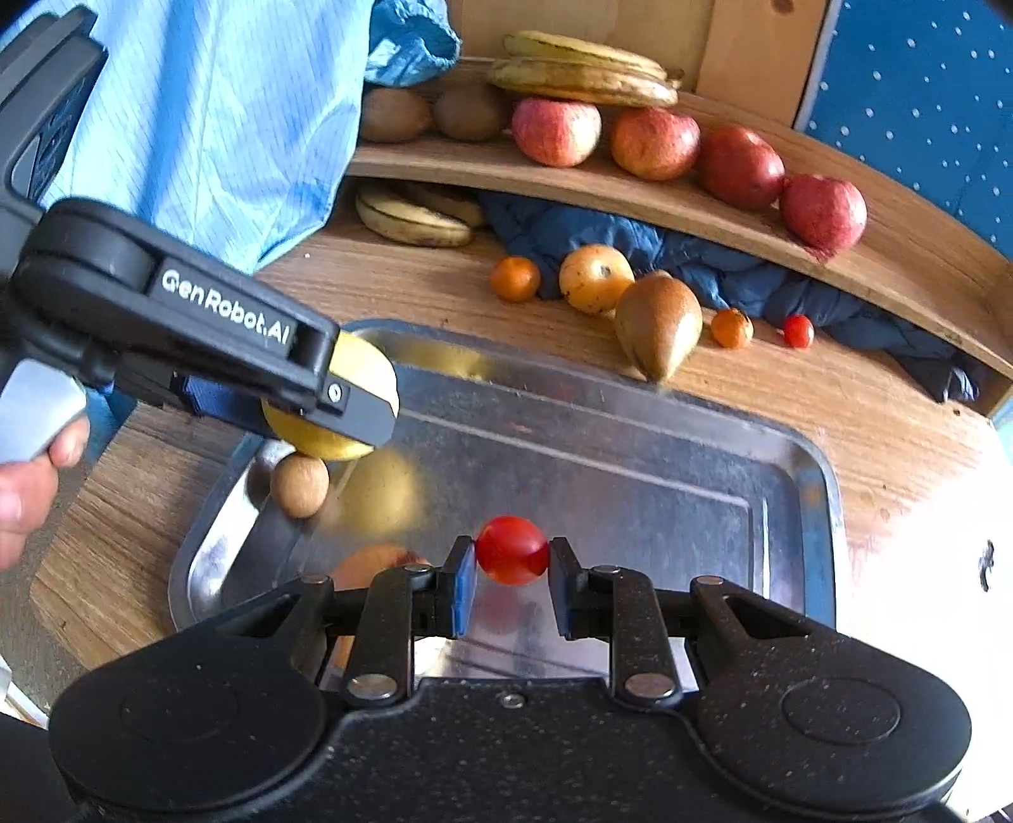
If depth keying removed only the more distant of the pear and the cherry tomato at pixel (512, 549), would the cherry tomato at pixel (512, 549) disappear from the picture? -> No
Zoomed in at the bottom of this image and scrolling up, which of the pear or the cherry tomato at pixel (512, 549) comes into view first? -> The cherry tomato
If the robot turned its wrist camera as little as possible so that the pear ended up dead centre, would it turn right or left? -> Right
